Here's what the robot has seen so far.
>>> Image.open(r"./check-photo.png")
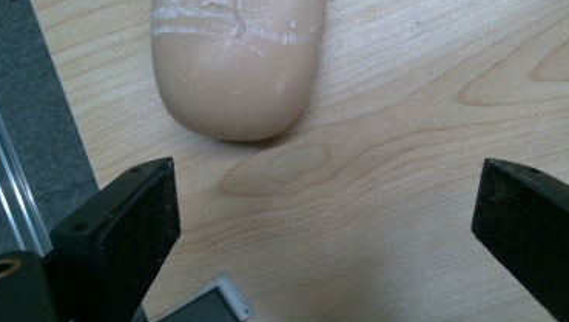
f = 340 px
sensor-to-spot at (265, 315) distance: 13.6 centimeters
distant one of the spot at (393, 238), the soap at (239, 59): the spot at (393, 238)
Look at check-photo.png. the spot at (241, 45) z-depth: 10.3 centimeters
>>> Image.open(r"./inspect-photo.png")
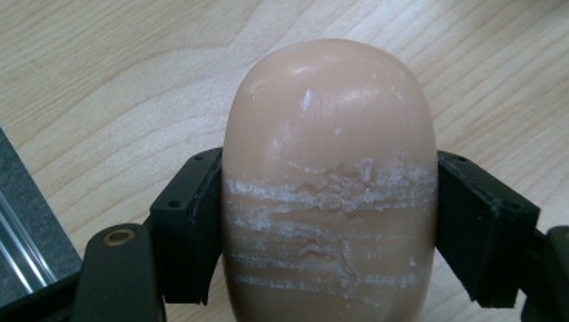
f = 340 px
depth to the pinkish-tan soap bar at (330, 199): 6.9 centimeters
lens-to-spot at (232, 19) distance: 12.5 centimeters
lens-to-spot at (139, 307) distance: 5.1 centimeters
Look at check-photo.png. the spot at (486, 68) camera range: 12.5 centimeters
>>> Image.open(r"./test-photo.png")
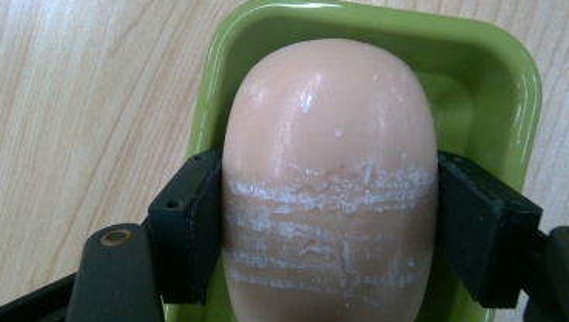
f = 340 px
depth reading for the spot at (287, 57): 7.8 centimeters
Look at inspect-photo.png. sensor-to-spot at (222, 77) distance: 12.6 centimeters
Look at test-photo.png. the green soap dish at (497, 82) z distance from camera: 9.7 centimeters
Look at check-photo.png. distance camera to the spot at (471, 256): 12.9 centimeters
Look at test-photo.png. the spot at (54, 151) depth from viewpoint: 14.7 centimeters
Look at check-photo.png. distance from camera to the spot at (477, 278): 12.9 centimeters
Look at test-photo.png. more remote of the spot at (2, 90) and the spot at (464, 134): the spot at (2, 90)
